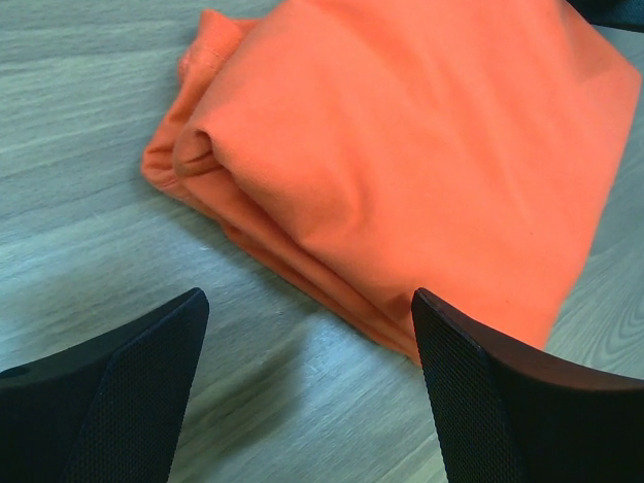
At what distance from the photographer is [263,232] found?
0.14 m

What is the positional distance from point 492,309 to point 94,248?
0.16 meters

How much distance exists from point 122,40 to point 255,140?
0.253 ft

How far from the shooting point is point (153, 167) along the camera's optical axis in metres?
0.14

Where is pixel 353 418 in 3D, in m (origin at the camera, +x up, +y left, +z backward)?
(-0.078, -0.014, -0.176)

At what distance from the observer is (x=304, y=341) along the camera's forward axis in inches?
6.70

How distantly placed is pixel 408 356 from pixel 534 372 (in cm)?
12.2

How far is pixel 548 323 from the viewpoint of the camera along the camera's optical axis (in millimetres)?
191

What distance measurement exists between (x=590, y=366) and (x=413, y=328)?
0.17 metres

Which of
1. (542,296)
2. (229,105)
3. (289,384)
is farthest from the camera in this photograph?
(542,296)

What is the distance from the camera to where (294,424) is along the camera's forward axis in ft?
0.54

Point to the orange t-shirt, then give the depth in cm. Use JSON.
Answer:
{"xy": [425, 149], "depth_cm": 16.7}

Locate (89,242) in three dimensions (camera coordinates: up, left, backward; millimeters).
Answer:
(0, 80, -139)

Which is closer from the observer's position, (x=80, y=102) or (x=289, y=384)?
(x=80, y=102)

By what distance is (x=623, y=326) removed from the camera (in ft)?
0.93

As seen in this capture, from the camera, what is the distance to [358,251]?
14.4 cm

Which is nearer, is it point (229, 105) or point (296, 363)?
point (229, 105)

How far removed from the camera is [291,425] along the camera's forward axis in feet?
0.53
